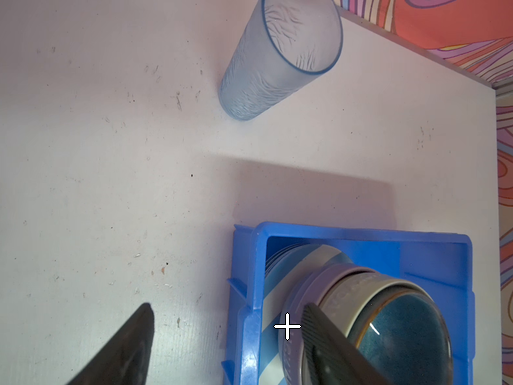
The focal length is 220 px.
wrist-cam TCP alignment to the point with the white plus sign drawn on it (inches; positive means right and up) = 2.4, -4.7
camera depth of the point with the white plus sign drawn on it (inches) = 8.5
